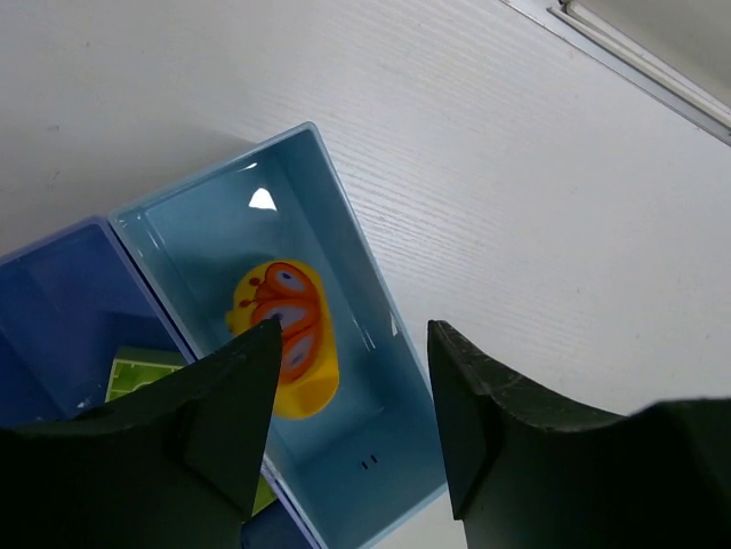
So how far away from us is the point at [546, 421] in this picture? 6.4 cm
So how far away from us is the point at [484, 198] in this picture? 27.0 cm
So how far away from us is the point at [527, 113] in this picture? 27.1 cm
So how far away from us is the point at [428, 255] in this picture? 26.3 cm
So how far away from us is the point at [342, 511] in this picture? 20.7 cm
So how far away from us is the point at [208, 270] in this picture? 21.7 cm
